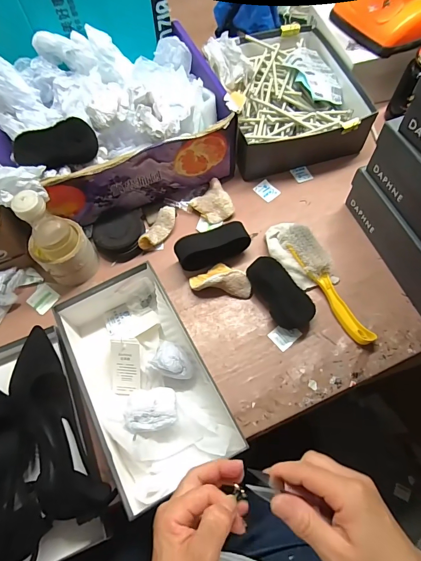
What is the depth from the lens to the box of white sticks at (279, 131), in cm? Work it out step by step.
Edge pixels: (307, 26), (307, 166)
Physical span across the view ≈ 29.0 cm
Apparent span = 166 − 26 = 140 px
Focal length ≈ 350 px
Depth = focal length × physical span / apparent span = 350 × 29.0 / 140 = 72.5 cm
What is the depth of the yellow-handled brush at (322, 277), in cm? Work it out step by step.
Edge pixels: (288, 227), (373, 343)
Physical span across the view ≈ 23.7 cm
Apparent span = √((373 − 288)² + (343 − 227)²) = 144 px
Depth = focal length × physical span / apparent span = 350 × 23.7 / 144 = 57.6 cm
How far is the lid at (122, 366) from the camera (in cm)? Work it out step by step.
Edge pixels: (69, 298), (168, 496)
Physical span across the view ≈ 32.0 cm
Apparent span = √((168 − 69)² + (496 − 298)²) = 221 px
Depth = focal length × physical span / apparent span = 350 × 32.0 / 221 = 50.7 cm
